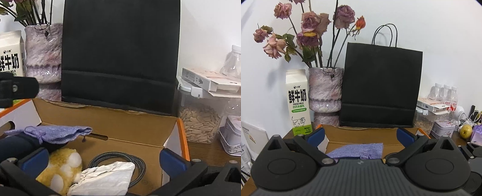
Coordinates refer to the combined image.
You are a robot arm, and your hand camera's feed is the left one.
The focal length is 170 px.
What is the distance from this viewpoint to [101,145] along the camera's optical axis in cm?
32.6

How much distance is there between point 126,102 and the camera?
357mm

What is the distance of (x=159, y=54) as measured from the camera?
0.999 ft

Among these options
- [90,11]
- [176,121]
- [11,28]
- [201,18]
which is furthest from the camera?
[11,28]

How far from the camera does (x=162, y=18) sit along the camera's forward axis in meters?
0.279

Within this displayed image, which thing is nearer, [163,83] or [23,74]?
[163,83]

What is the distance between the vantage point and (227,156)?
299 millimetres

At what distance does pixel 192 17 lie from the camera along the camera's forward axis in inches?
14.32

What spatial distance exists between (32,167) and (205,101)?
32.5 centimetres

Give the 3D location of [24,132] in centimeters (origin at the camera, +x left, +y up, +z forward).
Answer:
(13.7, -4.9, 21.4)

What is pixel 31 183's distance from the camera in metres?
0.059

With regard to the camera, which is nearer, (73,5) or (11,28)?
(73,5)

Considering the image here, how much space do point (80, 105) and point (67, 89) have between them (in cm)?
7.8

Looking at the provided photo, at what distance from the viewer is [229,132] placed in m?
0.314

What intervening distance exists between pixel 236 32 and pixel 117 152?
41.0 centimetres

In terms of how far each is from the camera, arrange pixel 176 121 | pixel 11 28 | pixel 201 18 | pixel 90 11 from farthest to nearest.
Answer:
pixel 11 28, pixel 201 18, pixel 90 11, pixel 176 121

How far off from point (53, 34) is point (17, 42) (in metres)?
0.100

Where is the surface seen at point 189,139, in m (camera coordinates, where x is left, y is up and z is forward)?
(-0.155, -0.088, 0.346)

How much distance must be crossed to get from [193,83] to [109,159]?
0.221 meters

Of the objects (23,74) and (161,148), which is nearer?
(161,148)

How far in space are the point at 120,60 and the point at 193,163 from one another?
277 mm

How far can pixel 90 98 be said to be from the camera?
1.245ft

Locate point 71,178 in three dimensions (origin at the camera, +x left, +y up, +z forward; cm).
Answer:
(6.0, -10.2, 19.1)
